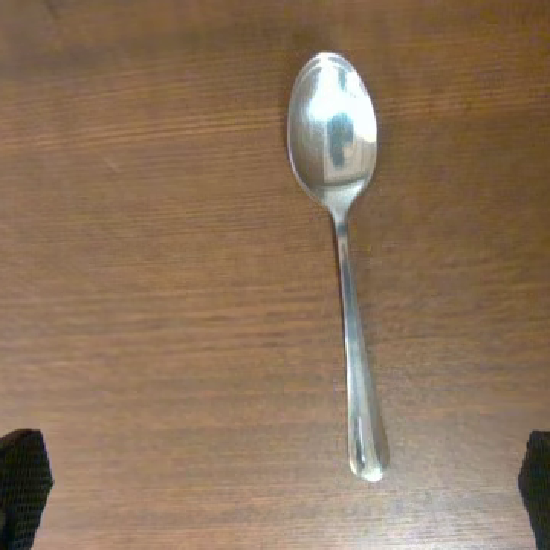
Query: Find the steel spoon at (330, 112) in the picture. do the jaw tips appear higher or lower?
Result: The jaw tips are lower in the picture.
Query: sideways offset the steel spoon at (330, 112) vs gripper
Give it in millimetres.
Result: Best guess: 22 millimetres right.
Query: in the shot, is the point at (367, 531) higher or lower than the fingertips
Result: The point at (367, 531) is lower in the shot.
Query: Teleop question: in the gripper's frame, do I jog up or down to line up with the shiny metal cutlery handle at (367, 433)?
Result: The gripper should go down.
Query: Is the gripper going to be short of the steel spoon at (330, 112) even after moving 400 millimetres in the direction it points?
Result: No
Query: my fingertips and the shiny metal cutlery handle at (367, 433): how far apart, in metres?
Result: Approximately 0.154 metres.
